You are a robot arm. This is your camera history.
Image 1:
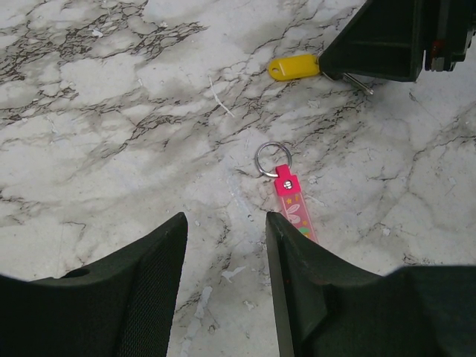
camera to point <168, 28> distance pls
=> 25.1 cm or so.
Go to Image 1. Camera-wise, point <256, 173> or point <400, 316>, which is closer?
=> Point <400, 316> is nearer the lens.
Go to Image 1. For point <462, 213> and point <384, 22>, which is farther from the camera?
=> point <462, 213>
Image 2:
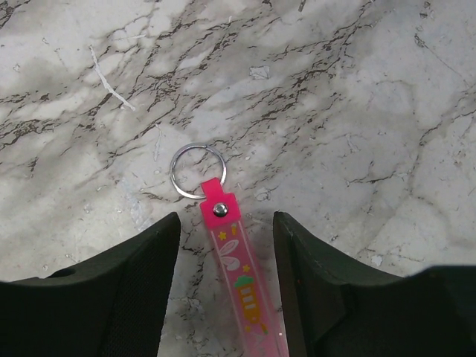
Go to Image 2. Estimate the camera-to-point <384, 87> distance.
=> I'd estimate 16.8 cm.
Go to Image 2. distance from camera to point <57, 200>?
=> I'd estimate 15.0 cm.
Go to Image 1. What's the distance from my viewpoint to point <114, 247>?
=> The camera is 20.5 cm from point <114, 247>.
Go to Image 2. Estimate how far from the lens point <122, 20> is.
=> Looks like 16.0 cm.
